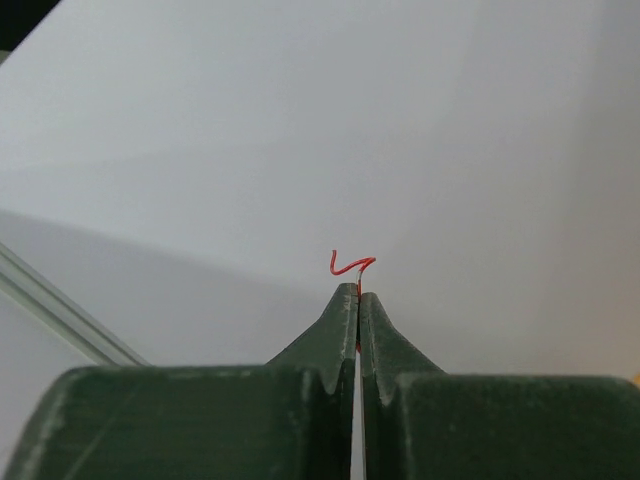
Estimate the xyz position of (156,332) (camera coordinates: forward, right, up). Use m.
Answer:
(0.650, -0.236, -0.135)

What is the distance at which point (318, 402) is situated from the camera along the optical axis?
4.4 cm

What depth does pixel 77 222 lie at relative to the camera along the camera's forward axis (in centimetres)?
59.9

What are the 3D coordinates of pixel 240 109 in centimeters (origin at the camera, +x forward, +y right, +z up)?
(55.2, -9.8, 16.3)

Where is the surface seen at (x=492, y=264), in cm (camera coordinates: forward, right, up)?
(60.8, 25.2, -3.6)

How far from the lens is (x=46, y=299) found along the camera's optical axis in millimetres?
616

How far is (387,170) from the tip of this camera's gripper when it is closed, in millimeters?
444

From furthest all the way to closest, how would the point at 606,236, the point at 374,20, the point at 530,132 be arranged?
the point at 606,236 > the point at 530,132 > the point at 374,20

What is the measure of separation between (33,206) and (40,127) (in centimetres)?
10.4

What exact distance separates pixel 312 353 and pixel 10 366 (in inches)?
28.31

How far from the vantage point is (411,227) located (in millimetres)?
595

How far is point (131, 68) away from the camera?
53.9 cm

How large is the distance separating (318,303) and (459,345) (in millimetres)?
230

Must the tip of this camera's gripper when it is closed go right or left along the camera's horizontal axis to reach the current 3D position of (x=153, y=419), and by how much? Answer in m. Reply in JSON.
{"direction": "left", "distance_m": 0.026}

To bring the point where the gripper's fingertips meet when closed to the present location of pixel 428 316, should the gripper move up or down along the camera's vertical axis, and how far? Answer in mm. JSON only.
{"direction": "down", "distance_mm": 95}

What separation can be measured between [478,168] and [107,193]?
19.31 inches

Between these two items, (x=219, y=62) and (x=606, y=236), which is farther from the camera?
(x=606, y=236)

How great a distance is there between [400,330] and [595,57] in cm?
45.4

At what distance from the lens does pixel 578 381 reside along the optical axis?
0.033m

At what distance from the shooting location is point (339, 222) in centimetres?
59.4

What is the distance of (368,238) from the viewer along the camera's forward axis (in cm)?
60.1

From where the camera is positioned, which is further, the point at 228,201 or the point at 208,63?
the point at 228,201

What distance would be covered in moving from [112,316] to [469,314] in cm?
52.1

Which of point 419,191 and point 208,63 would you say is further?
point 419,191

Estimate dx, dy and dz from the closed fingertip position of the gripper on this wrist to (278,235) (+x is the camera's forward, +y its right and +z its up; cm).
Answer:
(45.4, -6.9, 2.6)

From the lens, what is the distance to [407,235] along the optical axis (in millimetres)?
599

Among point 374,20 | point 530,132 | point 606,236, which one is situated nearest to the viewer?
point 374,20
